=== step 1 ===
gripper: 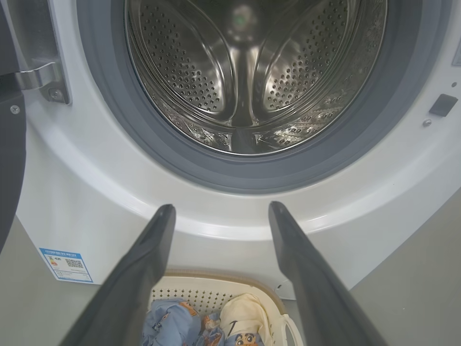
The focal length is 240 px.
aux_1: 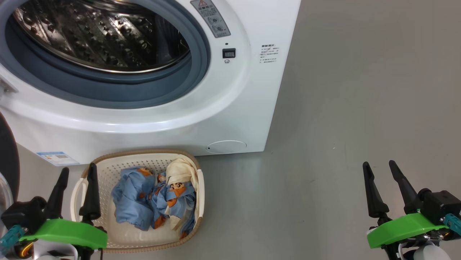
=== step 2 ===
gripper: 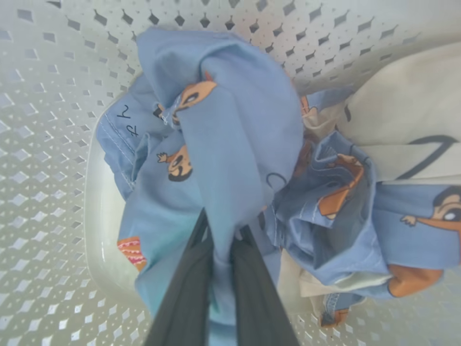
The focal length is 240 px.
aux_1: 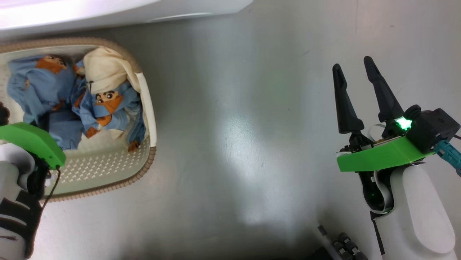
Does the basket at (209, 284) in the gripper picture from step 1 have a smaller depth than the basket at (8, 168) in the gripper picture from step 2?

No

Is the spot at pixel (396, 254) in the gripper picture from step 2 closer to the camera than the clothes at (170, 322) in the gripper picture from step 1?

Yes

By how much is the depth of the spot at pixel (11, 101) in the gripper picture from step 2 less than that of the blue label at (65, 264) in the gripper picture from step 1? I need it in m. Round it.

0.29

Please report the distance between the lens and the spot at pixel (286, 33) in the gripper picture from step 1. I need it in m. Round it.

0.47

